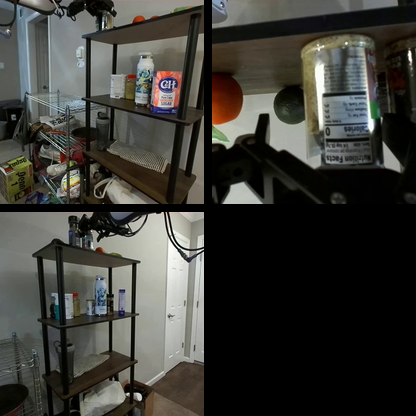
- Which has more distance from the camera: the spot at column 293, row 71 or the spice shaker near column 346, row 102?
- The spot at column 293, row 71 is farther.
- For the avocado near column 290, row 105 and the spot at column 414, row 51, how much farther from the camera is the first (cm)?
- Something like 18cm.
- Farther one, the spot at column 282, row 67 or the spot at column 299, row 25?
- The spot at column 282, row 67 is more distant.
- What's the camera depth reading for the spot at column 290, row 93 (cm)?
- Roughly 34cm from the viewpoint.
- Depth reading at the spot at column 332, row 82 (cm)?
- 14cm, roughly.
- Depth estimate for the spot at column 414, row 60, please. [cm]
- That's 15cm.
